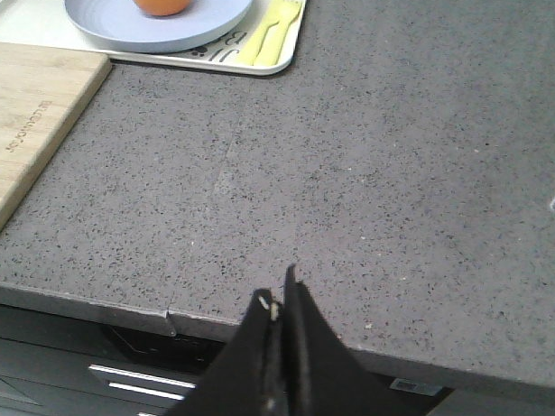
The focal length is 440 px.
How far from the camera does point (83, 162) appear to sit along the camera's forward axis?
0.404 m

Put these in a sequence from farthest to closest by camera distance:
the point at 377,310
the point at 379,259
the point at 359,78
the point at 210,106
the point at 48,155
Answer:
the point at 359,78 > the point at 210,106 > the point at 48,155 > the point at 379,259 > the point at 377,310

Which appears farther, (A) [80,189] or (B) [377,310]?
(A) [80,189]

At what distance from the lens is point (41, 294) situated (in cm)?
32.8

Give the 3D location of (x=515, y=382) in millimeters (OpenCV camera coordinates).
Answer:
(152, 111, 290)

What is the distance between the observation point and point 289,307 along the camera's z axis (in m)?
0.100

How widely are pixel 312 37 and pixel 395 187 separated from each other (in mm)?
238

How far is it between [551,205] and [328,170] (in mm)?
186

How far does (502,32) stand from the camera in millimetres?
530

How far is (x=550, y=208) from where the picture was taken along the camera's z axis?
37.2 cm

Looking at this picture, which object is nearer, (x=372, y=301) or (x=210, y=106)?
(x=372, y=301)

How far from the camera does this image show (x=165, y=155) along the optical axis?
1.329 ft

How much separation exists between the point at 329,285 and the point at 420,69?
0.289 metres

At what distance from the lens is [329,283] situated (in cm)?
32.9

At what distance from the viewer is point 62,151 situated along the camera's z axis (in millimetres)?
414

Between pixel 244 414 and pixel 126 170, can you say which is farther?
pixel 126 170

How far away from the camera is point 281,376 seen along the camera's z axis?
98mm

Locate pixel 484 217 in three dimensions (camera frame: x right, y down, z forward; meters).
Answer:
(0.168, 0.008, 0.366)

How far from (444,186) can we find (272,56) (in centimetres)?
23.3

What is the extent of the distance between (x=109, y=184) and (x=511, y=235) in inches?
13.18

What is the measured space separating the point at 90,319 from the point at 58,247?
0.062m

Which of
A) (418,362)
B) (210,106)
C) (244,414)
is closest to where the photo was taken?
(244,414)

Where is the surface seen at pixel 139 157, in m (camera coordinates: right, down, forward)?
(-0.126, -0.046, 0.404)
